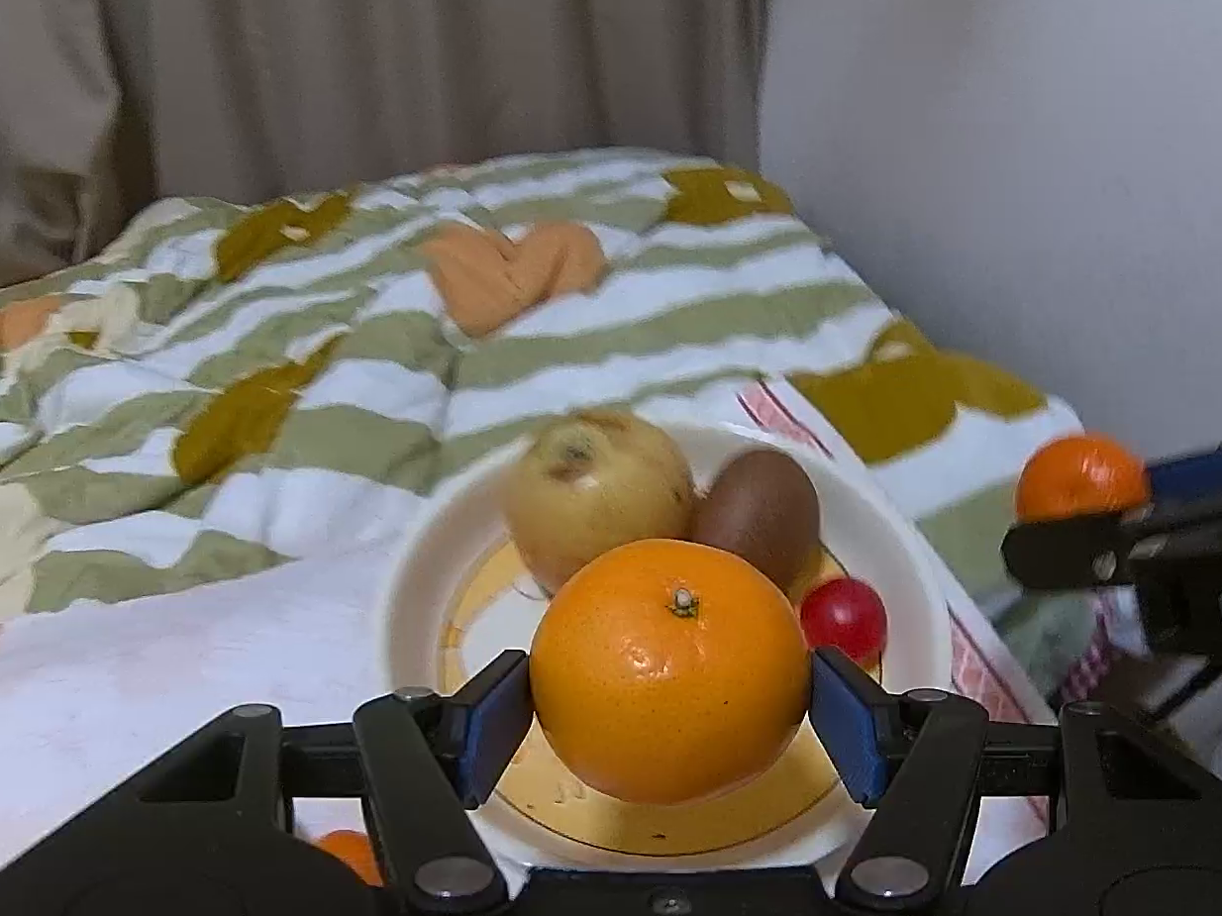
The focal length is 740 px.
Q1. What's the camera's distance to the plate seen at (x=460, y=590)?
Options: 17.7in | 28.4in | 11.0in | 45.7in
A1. 11.0in

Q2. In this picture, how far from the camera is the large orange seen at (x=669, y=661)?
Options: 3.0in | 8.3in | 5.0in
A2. 5.0in

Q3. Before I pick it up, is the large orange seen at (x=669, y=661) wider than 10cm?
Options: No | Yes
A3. No

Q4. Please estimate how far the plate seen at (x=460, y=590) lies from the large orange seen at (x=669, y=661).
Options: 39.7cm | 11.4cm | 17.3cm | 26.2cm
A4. 17.3cm

